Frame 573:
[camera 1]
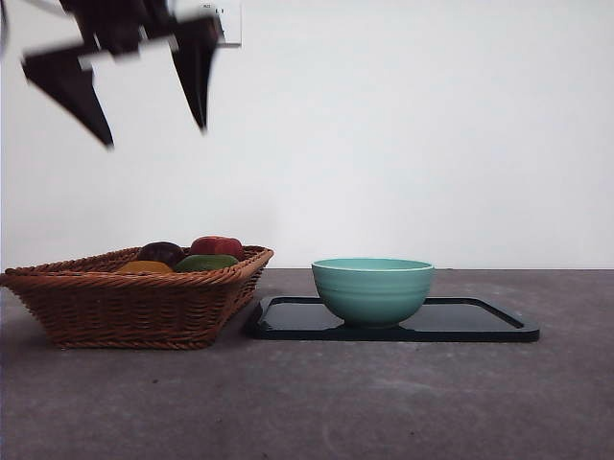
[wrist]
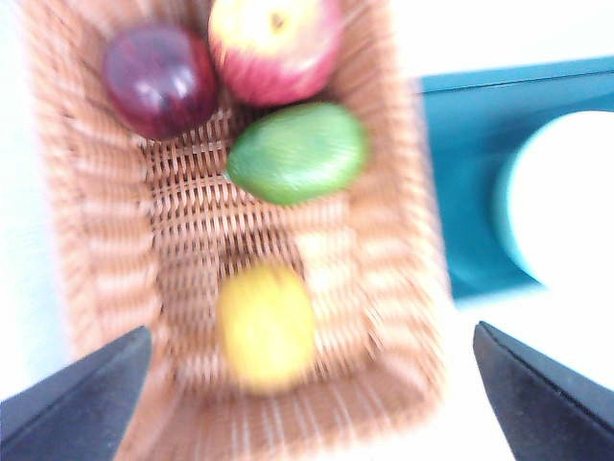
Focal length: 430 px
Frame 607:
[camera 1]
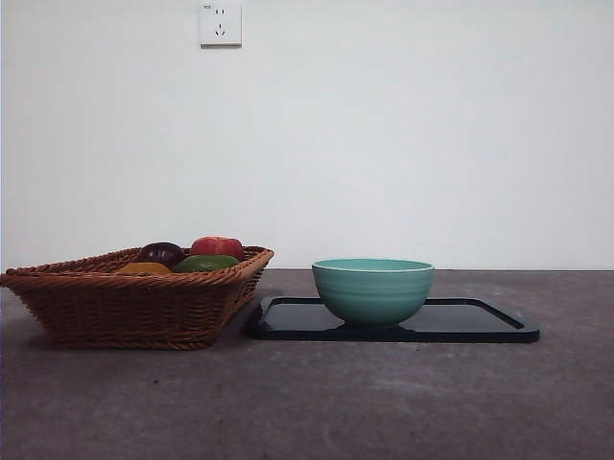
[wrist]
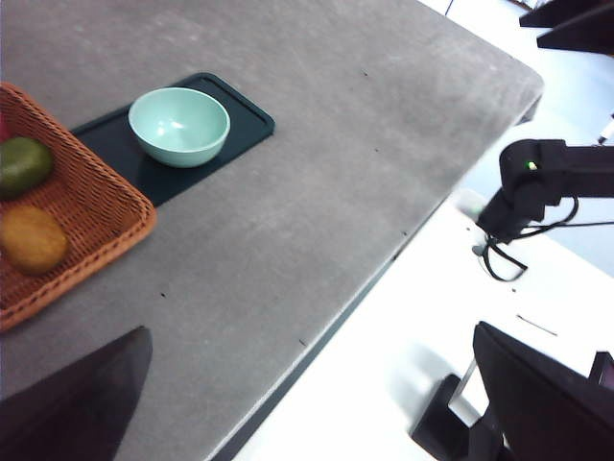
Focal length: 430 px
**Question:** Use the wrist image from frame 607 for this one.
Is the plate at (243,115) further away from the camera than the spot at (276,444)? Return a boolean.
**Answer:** true

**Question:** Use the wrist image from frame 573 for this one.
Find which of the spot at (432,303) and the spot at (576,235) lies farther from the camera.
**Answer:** the spot at (576,235)

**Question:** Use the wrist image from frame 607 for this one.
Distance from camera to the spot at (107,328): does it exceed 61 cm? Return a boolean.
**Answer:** false

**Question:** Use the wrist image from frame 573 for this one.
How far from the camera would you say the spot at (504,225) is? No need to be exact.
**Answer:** 30 cm

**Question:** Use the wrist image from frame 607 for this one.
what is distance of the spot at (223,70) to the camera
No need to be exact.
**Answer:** 72 cm

